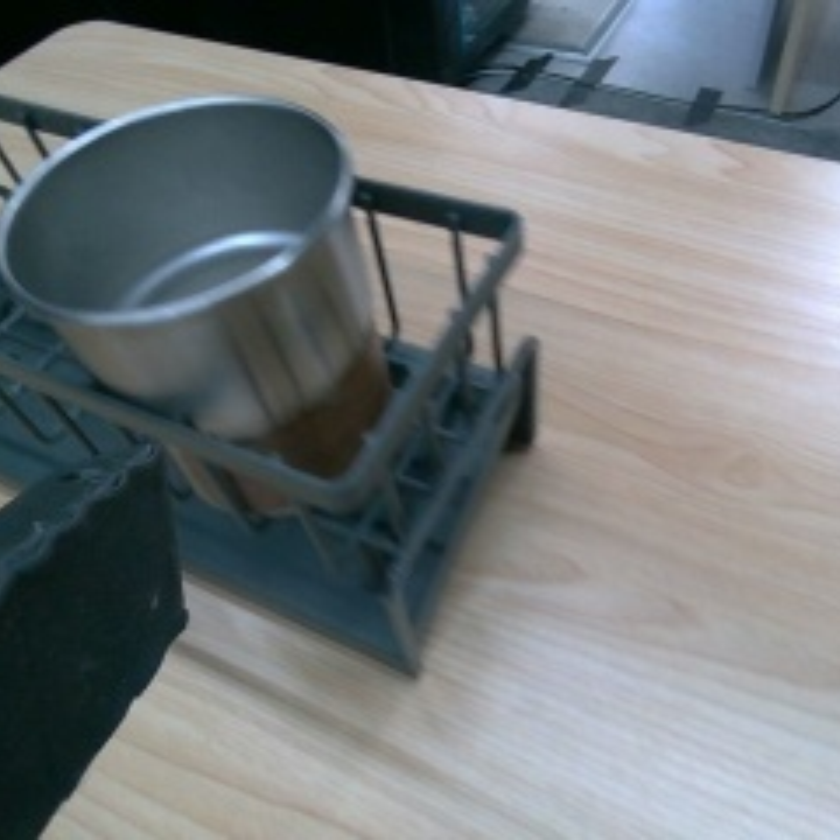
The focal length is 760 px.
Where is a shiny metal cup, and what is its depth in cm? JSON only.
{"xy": [173, 243], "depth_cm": 20.5}
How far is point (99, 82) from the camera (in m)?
0.466
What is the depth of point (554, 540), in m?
0.253
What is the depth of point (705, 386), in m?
0.286
